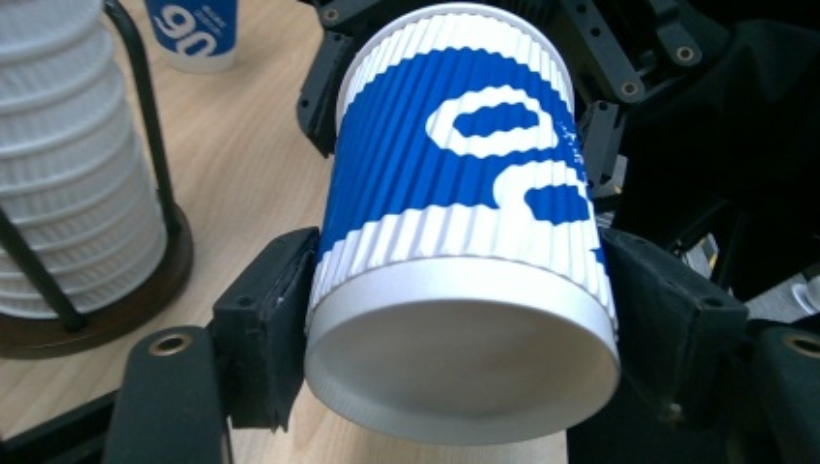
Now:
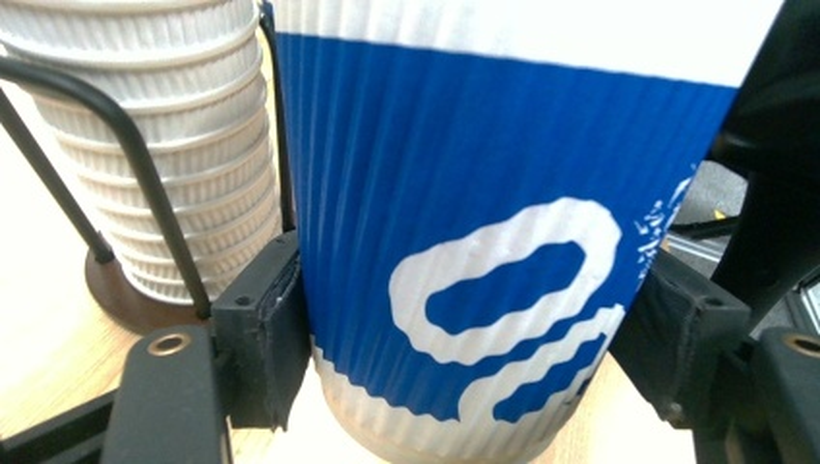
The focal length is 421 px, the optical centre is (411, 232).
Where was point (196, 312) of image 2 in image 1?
[63, 325]
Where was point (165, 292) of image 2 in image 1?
[20, 307]
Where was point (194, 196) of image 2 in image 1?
[41, 206]
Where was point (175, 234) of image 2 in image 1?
[19, 247]
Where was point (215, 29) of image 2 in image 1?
[38, 22]
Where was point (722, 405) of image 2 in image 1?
on the gripper
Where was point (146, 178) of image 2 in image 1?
out of view
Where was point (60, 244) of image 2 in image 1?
out of view
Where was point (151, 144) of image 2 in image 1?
out of view
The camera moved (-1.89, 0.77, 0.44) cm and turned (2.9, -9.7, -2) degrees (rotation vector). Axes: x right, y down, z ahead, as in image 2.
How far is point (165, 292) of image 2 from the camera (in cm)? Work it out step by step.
In image 1: (20, 307)
Lens distortion: small
Corrected for the turn = (20, 307) rotated by (-2.9, 9.7, 2) degrees = (131, 307)
Shift in x = 131 - 165 = -34 px
Pixels from centre = 131 - 411 = -280 px
Depth = (focal length * move right - pixels from centre * move ahead) / shift = (421 * (-1.89) - (-280) * 0.44) / (-34) = (-795.69 - (-123.2)) / (-34) = -672.49 / (-34) = 19.8 cm
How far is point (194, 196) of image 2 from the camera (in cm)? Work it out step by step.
In image 1: (41, 206)
Lens distortion: small
Corrected for the turn = (41, 206) rotated by (-2.9, 9.7, 2) degrees = (153, 219)
Shift in x = 153 - 194 = -41 px
Pixels from centre = 153 - 411 = -258 px
Depth = (focal length * move right - pixels from centre * move ahead) / shift = (421 * (-1.89) - (-258) * 0.44) / (-41) = (-795.69 - (-113.52)) / (-41) = -682.17 / (-41) = 16.6 cm
